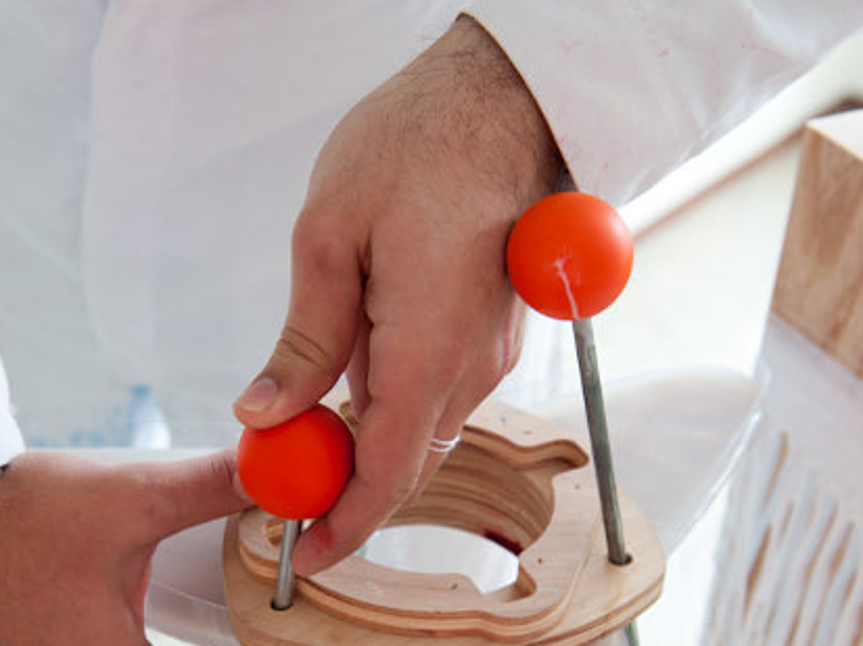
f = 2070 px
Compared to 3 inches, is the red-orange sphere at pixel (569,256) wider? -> nope
